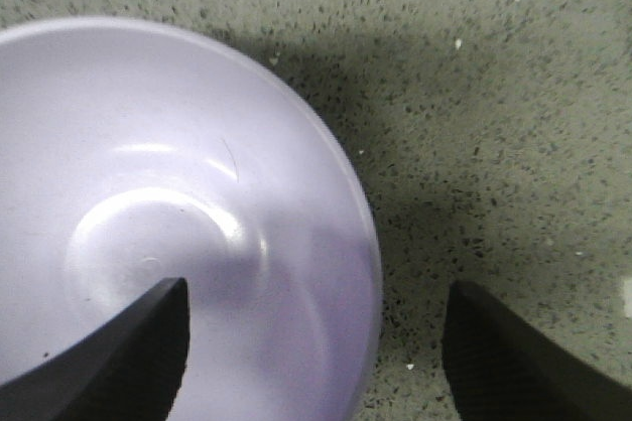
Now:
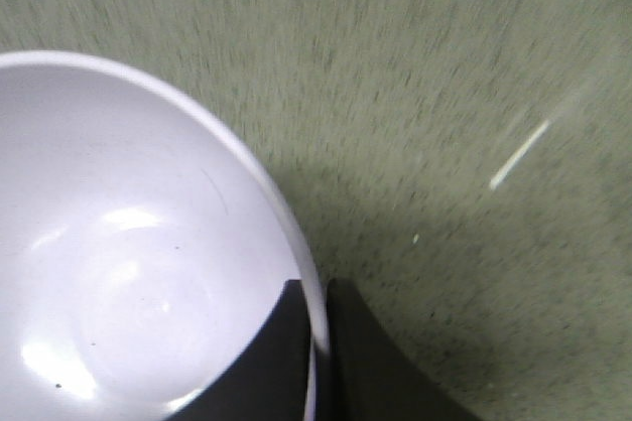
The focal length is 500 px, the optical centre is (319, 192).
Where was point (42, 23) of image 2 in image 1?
out of view
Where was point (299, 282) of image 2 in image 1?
on the gripper
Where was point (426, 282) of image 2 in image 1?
[468, 107]
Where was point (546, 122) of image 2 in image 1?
out of view
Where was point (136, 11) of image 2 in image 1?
out of view
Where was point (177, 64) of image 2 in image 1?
out of view
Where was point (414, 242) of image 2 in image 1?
[455, 49]
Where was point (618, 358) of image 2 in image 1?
out of view
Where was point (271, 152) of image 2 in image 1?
out of view
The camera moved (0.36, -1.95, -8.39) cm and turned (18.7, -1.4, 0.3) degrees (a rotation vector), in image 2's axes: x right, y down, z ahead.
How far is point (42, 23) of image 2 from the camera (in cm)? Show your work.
In image 1: out of view, so can't triangulate
Depth by eye: about 31.8 cm
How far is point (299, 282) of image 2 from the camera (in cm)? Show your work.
In image 1: it moves with the camera, so can't triangulate
Depth by eye: about 11.4 cm
